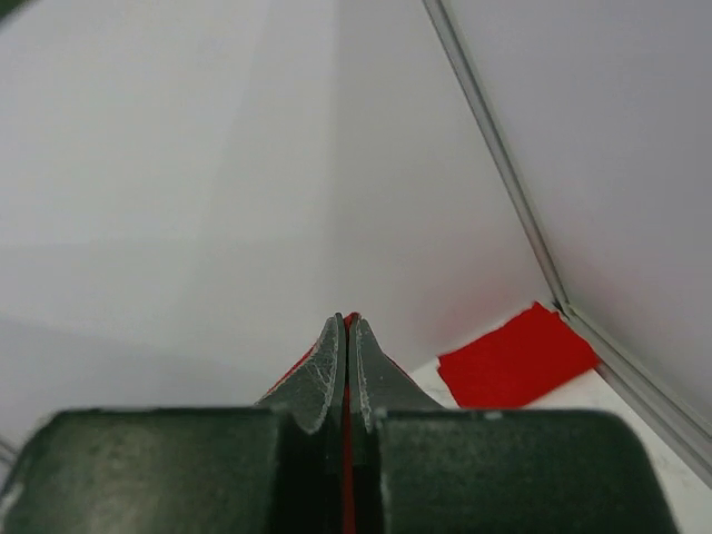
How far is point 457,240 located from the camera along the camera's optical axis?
2.838ft

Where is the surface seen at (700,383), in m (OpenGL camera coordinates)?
(0.462, -0.154, -0.574)

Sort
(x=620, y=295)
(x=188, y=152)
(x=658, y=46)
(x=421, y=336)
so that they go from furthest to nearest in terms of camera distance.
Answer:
(x=421, y=336) > (x=188, y=152) > (x=620, y=295) > (x=658, y=46)

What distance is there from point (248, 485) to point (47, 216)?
91.1cm

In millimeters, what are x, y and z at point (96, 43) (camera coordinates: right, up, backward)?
(-396, 345, -661)

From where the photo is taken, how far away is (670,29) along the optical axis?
0.329 metres

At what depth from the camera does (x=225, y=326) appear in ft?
2.922

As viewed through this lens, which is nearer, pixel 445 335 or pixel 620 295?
pixel 620 295

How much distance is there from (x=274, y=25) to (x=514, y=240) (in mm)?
591

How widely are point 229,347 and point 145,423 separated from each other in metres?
0.925

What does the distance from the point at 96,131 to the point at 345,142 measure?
415 mm

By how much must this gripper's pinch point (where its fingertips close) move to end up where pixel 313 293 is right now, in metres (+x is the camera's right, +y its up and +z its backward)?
(-0.080, -0.030, -0.731)

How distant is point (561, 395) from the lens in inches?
29.43

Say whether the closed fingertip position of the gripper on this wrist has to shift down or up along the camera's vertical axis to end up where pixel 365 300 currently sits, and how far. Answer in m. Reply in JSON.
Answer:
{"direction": "down", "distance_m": 0.047}

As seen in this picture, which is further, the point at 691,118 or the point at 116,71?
the point at 116,71

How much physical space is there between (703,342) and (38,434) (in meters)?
0.654

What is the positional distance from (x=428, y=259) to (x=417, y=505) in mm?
860

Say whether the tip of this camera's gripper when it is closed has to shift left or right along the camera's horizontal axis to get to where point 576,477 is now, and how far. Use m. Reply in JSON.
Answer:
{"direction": "right", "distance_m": 0.018}

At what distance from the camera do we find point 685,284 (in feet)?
1.585

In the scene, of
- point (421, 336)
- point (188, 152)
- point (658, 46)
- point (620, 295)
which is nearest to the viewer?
point (658, 46)

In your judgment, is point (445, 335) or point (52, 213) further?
point (445, 335)

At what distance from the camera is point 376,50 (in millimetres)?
705

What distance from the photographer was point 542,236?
2.805 ft

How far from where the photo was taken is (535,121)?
617 millimetres

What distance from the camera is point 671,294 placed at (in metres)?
0.524

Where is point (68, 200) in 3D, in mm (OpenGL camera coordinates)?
(-500, 118, -754)

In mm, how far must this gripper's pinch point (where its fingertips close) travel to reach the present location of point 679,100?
377
